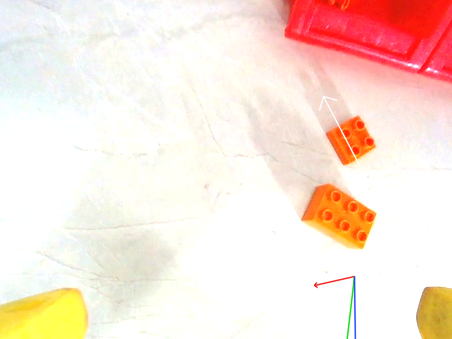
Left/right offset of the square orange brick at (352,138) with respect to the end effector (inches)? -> right: 3.4
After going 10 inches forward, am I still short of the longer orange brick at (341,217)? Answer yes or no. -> No.
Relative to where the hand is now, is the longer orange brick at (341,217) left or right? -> right
